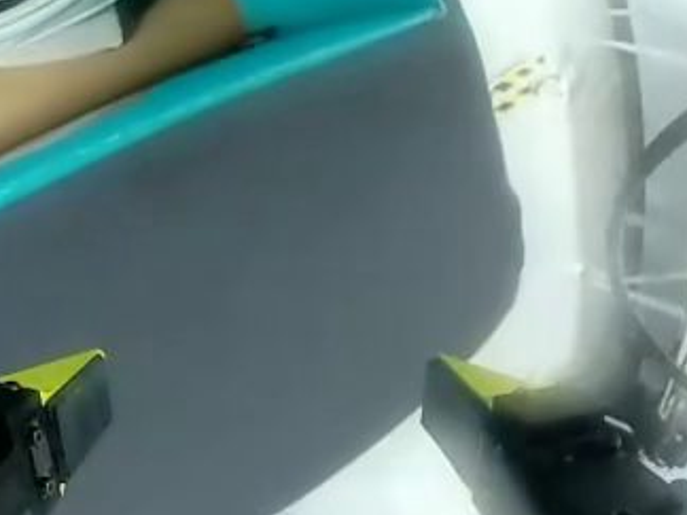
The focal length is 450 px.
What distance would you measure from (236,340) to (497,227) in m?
0.280

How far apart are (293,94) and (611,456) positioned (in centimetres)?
26.3

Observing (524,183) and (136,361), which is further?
(524,183)

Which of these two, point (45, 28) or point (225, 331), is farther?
point (225, 331)

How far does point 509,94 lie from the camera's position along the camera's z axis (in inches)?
61.78

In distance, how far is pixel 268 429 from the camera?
13.76 inches

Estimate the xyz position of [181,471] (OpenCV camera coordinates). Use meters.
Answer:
(-0.122, 0.177, 0.316)

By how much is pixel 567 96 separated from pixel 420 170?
1.904m

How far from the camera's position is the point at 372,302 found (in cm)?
36.6

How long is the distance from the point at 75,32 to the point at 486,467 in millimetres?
229

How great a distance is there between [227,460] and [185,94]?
32.2cm

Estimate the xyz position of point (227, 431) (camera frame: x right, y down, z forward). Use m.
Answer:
(-0.086, 0.139, 0.327)

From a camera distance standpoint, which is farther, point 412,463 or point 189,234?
point 412,463

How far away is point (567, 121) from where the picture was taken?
1.876 m

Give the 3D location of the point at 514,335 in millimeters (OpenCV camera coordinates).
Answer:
(866, 410, 2133)

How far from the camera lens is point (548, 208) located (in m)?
1.963

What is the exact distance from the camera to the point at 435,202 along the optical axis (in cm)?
37.4

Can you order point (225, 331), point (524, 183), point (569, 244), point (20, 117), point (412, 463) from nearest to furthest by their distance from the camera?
1. point (20, 117)
2. point (225, 331)
3. point (524, 183)
4. point (412, 463)
5. point (569, 244)

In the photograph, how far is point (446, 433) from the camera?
0.336 ft

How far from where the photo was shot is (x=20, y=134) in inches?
7.19

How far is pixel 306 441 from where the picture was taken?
37.9 cm

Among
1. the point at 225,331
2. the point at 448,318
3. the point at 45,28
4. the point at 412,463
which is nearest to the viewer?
the point at 45,28

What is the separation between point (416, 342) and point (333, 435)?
116mm
